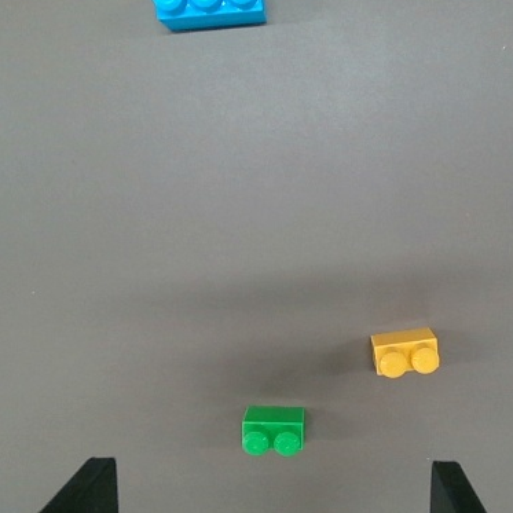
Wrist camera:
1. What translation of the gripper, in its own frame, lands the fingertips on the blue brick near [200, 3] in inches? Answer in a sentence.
Getting the fingertips onto the blue brick near [200, 3] requires moving 3 inches left, 10 inches up and 12 inches forward.
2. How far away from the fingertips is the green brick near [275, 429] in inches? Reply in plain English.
Straight-line range from the fingertips to the green brick near [275, 429]: 15 inches.
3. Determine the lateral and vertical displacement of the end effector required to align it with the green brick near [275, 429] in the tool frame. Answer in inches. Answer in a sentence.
To center the green brick near [275, 429] on the tool axis, the gripper moves 1 inch left and 5 inches down.
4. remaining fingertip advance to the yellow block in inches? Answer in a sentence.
In the pointing direction, the distance still to close between the jaws and the yellow block is 14 inches.
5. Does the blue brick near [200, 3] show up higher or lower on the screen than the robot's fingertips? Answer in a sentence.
The blue brick near [200, 3] is higher in the photo.
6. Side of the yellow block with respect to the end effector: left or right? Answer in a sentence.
Aligning the TCP with the yellow block requires a shift to the right.
